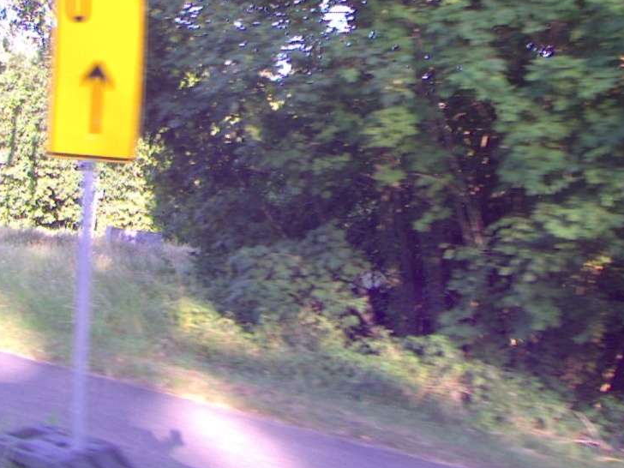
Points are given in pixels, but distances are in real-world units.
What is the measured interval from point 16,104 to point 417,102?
144ft

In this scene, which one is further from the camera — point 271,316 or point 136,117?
point 271,316

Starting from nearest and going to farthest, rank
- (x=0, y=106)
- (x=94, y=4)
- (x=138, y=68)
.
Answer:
(x=94, y=4), (x=138, y=68), (x=0, y=106)

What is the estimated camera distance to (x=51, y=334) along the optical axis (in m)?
8.83

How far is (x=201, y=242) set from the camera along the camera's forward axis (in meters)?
12.7

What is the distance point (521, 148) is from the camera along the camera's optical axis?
7.17 meters

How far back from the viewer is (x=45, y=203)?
50615mm

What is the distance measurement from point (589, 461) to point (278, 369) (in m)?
3.17

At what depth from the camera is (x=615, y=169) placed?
7.23 metres

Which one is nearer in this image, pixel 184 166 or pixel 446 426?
pixel 446 426

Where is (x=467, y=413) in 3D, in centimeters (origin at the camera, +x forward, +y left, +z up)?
(796, -143, -161)

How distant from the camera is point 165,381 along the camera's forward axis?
741 centimetres

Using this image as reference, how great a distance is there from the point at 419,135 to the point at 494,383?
7.98ft

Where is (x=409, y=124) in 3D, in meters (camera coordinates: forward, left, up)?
(8.25, -0.92, 1.00)

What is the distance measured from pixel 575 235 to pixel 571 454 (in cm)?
168

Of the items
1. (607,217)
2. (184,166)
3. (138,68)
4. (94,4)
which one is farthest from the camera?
(184,166)

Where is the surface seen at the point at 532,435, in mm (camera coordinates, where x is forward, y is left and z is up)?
(7454, -1899, -1687)

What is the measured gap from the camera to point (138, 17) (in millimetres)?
4124

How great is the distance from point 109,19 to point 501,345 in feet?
20.3

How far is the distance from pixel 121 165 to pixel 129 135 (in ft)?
0.49

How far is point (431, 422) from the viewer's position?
746 cm

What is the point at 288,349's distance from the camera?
9407mm

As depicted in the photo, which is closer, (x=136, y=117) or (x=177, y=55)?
(x=136, y=117)
